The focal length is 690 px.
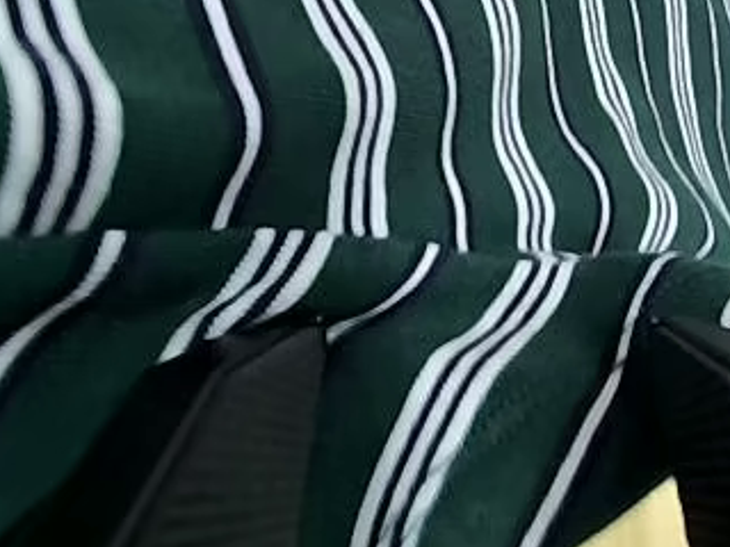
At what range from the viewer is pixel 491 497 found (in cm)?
9.9

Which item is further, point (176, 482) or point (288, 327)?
point (288, 327)

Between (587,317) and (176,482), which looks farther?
(587,317)

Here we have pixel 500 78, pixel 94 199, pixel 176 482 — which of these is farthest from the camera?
pixel 500 78

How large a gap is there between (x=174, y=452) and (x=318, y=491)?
0.031 m

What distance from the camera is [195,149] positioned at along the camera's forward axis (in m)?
0.096

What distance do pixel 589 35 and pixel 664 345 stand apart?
3.58 inches

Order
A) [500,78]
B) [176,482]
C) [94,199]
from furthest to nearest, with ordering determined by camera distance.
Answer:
[500,78]
[94,199]
[176,482]

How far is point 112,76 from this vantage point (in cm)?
9.2

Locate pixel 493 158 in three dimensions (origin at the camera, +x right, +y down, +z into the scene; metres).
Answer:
(0.024, -0.021, 0.125)

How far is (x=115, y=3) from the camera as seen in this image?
0.095 meters

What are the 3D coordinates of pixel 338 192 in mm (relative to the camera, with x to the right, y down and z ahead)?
(-4, -12, 108)

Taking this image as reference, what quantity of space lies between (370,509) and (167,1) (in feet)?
0.241

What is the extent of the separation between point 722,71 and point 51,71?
0.560 ft

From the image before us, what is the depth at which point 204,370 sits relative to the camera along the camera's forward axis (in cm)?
7.9

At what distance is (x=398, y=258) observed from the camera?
100 mm

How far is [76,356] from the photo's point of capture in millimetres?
84

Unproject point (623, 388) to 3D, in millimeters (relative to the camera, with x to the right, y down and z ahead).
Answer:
(40, 18, 103)

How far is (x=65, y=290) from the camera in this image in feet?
0.268

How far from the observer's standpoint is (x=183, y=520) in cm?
6.7

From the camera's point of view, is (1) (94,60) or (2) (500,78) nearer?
(1) (94,60)

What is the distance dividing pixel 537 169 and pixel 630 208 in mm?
28

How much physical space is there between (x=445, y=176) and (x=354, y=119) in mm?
19
